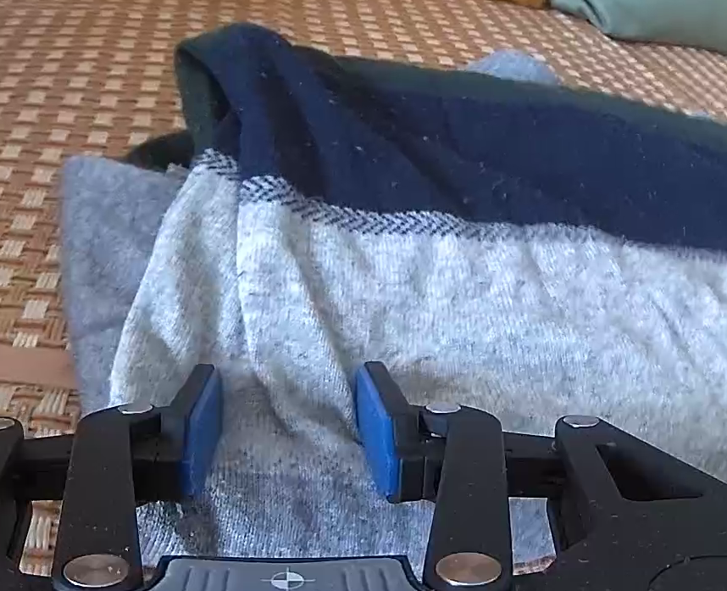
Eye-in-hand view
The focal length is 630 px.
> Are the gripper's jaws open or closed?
The gripper is open.
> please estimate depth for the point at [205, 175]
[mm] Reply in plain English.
The depth of the point at [205, 175] is 189 mm.
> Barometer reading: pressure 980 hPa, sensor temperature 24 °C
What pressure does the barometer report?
980 hPa
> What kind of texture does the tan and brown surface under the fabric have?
A woven, basket-like texture
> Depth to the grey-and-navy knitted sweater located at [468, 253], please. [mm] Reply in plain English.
The grey-and-navy knitted sweater located at [468, 253] sits 200 mm from the camera.
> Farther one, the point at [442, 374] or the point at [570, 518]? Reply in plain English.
For the point at [442, 374] versus the point at [570, 518], the deeper object is the point at [442, 374].
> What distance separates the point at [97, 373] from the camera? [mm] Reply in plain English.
Judging by eye, the point at [97, 373] is 146 mm from the camera.
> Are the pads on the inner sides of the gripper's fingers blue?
Yes, the inner pads are blue.
